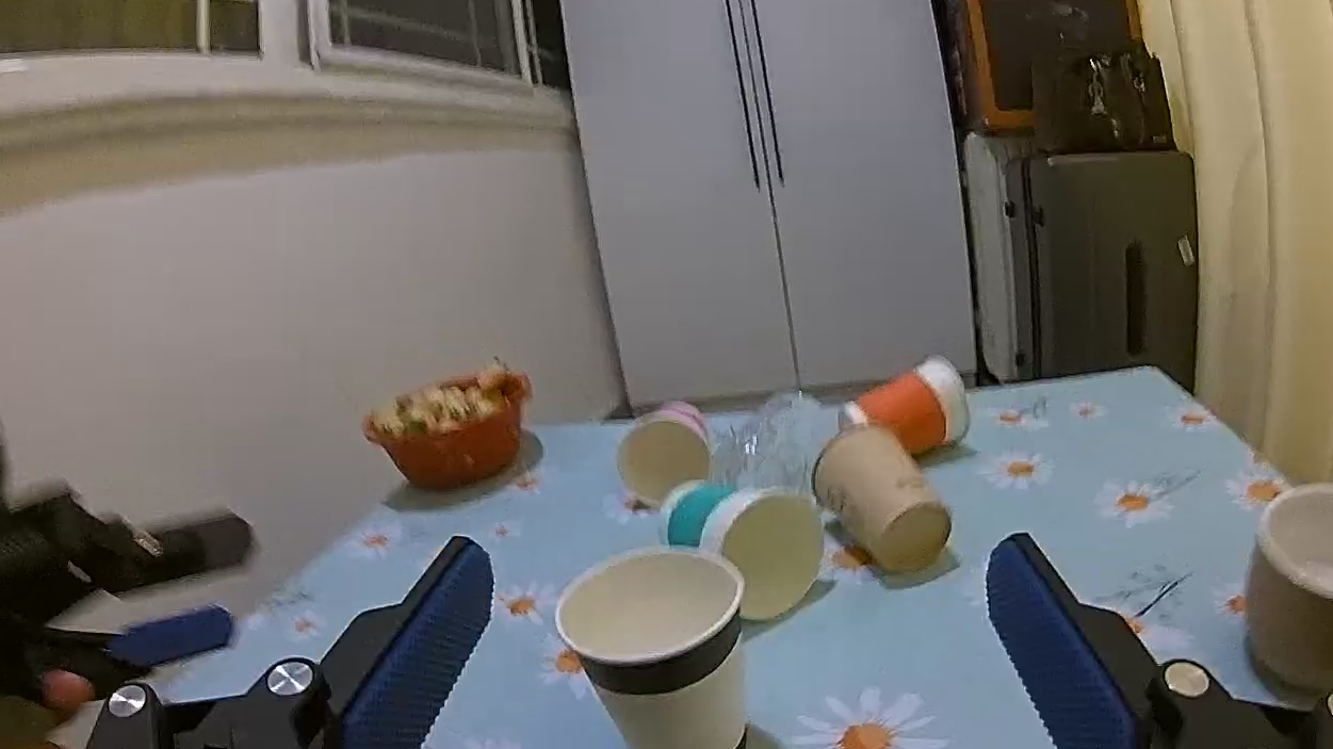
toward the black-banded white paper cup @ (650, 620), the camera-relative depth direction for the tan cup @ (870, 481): closer
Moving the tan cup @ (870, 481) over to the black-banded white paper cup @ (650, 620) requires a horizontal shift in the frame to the left.
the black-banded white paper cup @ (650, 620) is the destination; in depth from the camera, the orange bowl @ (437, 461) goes closer
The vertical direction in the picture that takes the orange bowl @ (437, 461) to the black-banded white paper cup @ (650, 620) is down.
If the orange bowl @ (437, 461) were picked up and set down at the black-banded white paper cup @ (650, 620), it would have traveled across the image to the right.
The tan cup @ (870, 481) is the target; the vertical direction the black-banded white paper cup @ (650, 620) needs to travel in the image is up.
